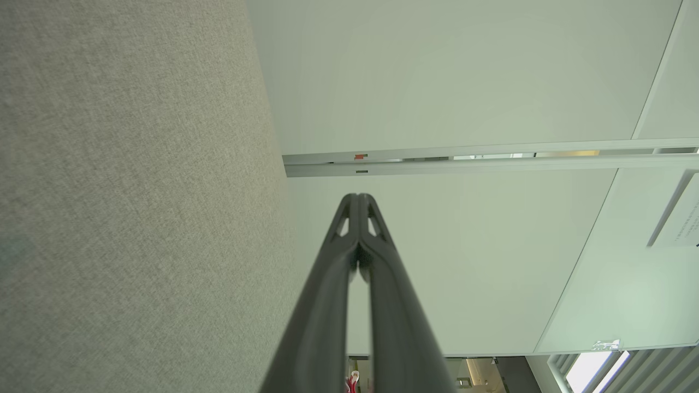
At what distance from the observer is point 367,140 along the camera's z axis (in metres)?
0.74

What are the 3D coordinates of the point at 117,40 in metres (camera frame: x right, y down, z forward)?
(-0.141, -0.089, 0.154)

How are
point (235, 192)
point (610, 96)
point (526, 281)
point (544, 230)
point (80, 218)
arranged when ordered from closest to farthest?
point (80, 218)
point (235, 192)
point (610, 96)
point (544, 230)
point (526, 281)

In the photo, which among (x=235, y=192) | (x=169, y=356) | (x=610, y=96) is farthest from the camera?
(x=610, y=96)

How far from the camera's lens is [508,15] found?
0.58 meters

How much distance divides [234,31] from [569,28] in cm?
72.7

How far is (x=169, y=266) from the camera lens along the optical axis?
18.7 centimetres

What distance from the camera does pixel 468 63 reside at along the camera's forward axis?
0.64 metres

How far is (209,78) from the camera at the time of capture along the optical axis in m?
0.24

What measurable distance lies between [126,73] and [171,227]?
105mm

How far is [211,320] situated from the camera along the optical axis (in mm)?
229

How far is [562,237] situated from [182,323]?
1075 millimetres

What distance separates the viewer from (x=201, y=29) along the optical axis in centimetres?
23.4

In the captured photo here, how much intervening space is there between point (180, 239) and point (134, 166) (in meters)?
0.06

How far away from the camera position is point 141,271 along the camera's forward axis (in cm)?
16.6

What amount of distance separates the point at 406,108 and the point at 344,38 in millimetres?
229

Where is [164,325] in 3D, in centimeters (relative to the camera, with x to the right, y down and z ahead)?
(-13.0, 9.7, 18.1)

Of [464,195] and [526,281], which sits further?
[526,281]

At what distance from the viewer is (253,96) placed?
1.104 feet

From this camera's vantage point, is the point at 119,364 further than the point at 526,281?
No

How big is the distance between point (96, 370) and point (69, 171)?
0.360ft

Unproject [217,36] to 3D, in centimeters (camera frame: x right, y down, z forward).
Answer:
(-13.1, -15.0, 25.9)

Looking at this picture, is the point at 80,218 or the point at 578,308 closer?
the point at 80,218
